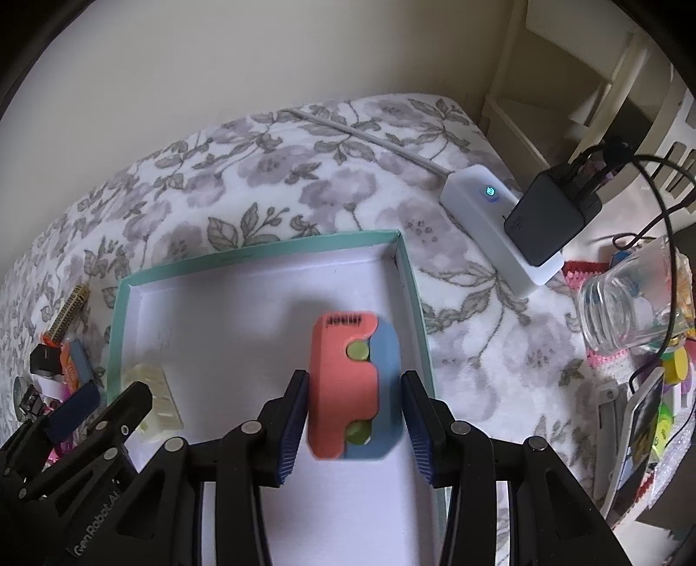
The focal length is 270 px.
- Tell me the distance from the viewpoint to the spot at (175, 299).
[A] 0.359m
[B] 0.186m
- [B]
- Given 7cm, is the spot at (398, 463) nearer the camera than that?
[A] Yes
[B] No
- [B]
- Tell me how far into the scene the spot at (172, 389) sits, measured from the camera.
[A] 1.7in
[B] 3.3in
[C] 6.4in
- [C]
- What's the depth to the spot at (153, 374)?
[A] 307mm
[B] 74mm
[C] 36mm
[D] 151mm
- [D]
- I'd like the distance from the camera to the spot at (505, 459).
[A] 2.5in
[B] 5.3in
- [A]
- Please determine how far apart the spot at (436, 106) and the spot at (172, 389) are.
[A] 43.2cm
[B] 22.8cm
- [A]
